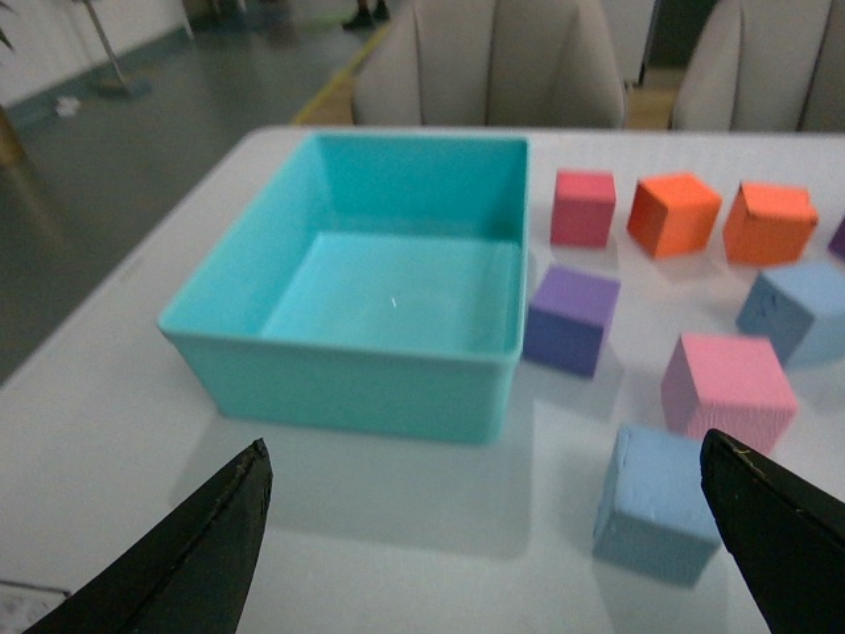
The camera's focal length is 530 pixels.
Only counting the approach direction, the mid-table blue block at pixel column 794, row 307 is forward of the fingertip plane by 27.2cm.
Projected onto the approach axis, the distance from the fingertips to the turquoise bin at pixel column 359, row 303 comes to 38.2cm.
I need to move sideways to line up with the turquoise bin, and the move is 7.0cm left.
